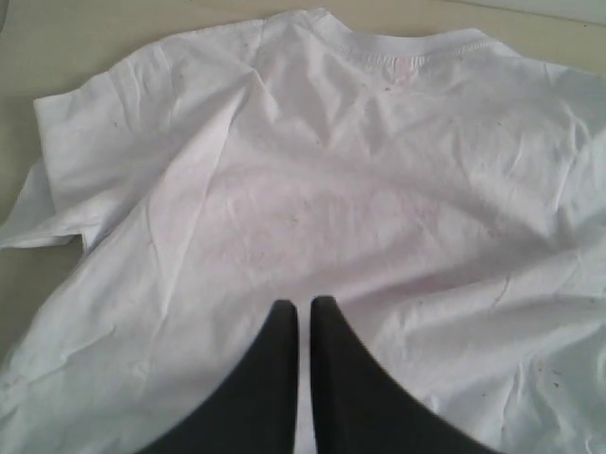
* **far object the spot at (139, 336) vs the spot at (396, 81):** the spot at (396, 81)
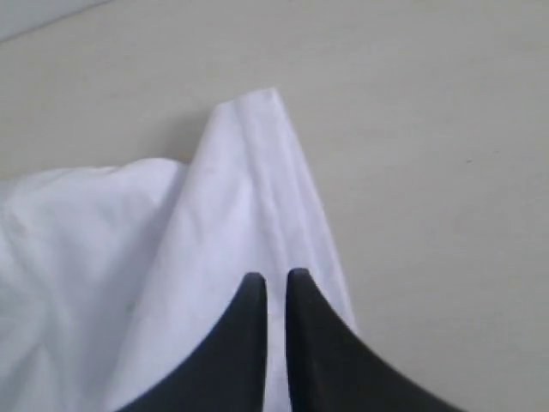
* **far object the spot at (188, 389) vs the spot at (54, 221):** the spot at (54, 221)
